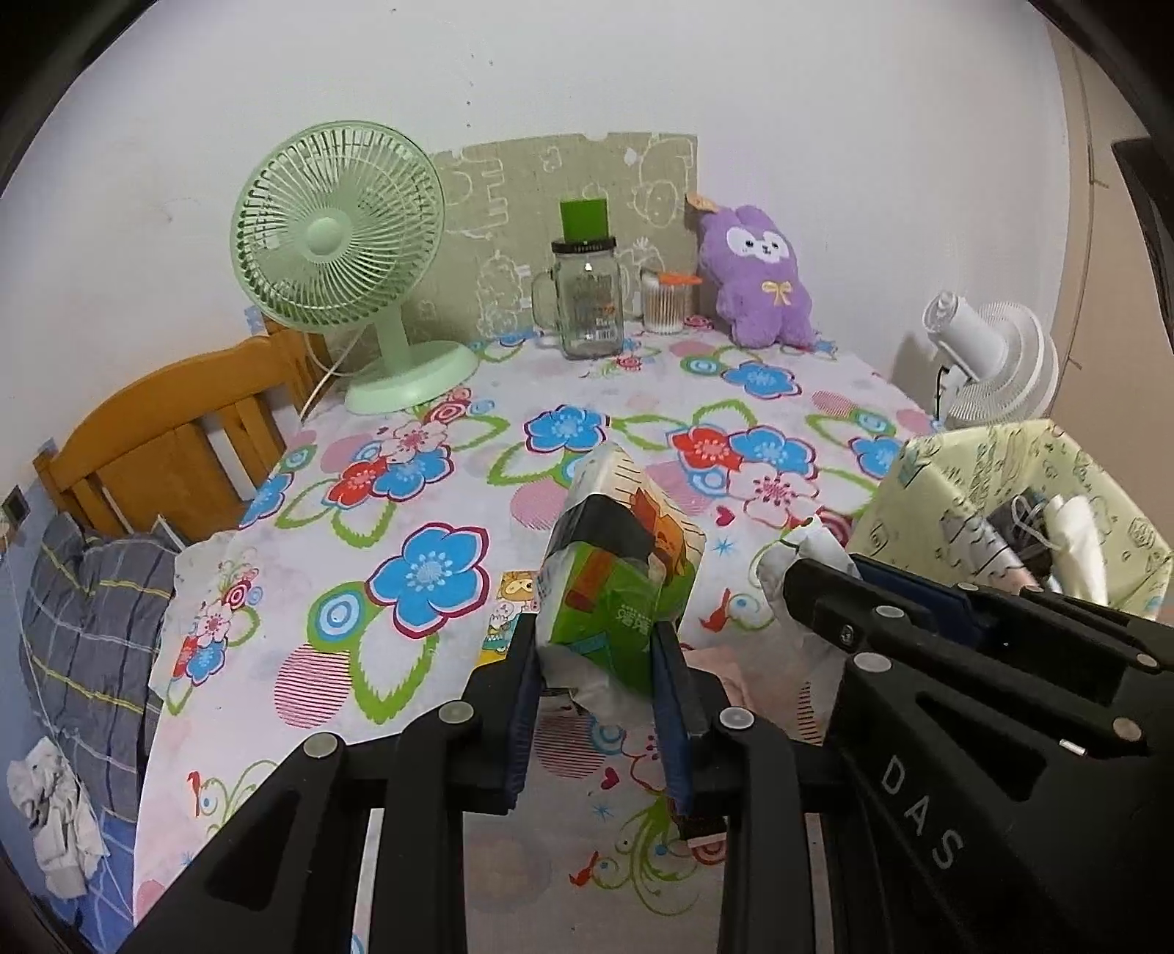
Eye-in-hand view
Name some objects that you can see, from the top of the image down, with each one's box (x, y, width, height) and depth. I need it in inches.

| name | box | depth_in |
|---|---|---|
| green desk fan | [231, 121, 247, 293] | 11.0 |
| purple plush toy | [699, 205, 118, 143] | 18.7 |
| glass mason jar mug | [531, 236, 93, 123] | 18.3 |
| cotton swab container | [641, 269, 60, 65] | 20.4 |

